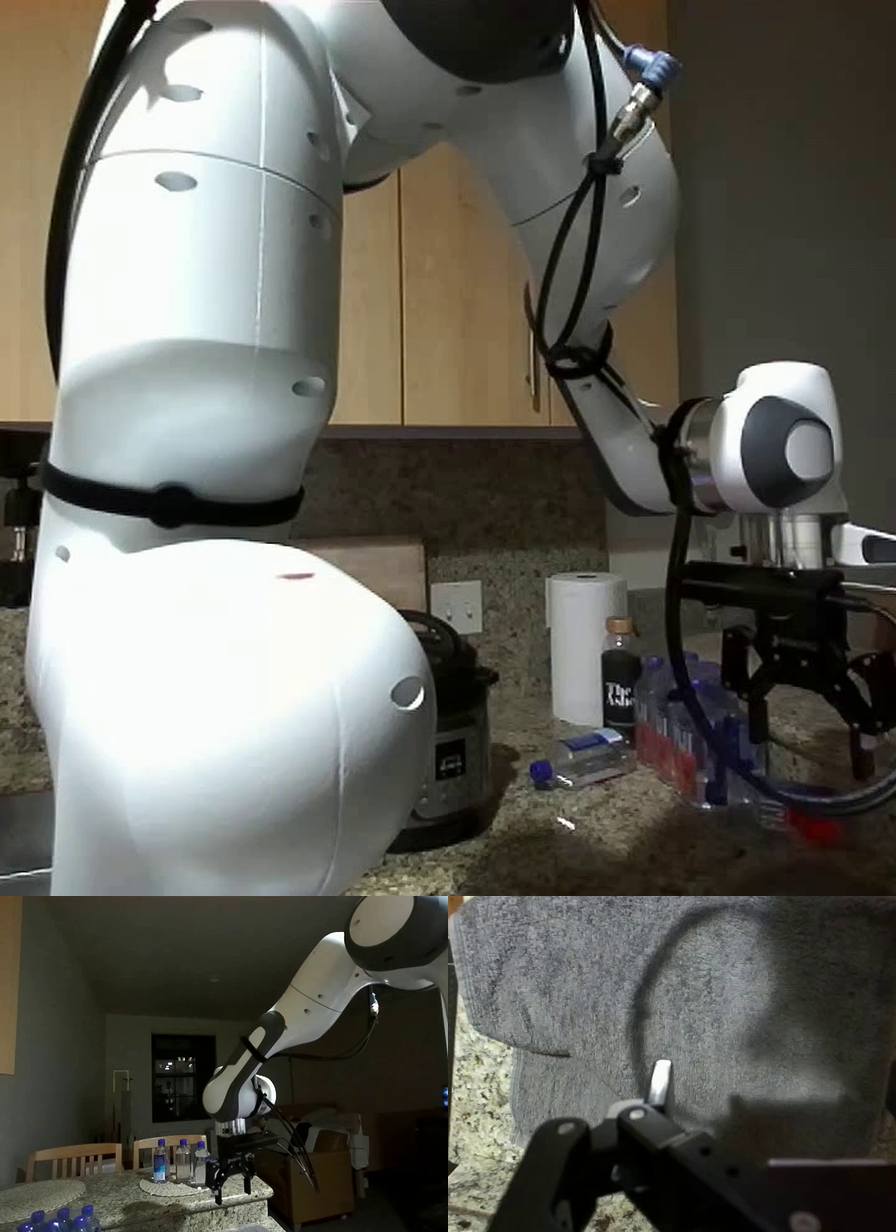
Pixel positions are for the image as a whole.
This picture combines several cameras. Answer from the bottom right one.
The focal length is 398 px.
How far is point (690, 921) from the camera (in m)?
0.36
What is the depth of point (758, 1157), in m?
0.42
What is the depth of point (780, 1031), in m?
0.39
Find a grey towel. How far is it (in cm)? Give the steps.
Position in the image: (576, 960)
Endpoints: (465, 1009), (895, 1030)
Apparent size = √((895 - 465)² + (1030 - 1009)²) = 431 px
Actual size ≈ 39.2 cm
Depth = focal length × actual size / apparent size = 398 × 39.2 / 431 = 36.2 cm
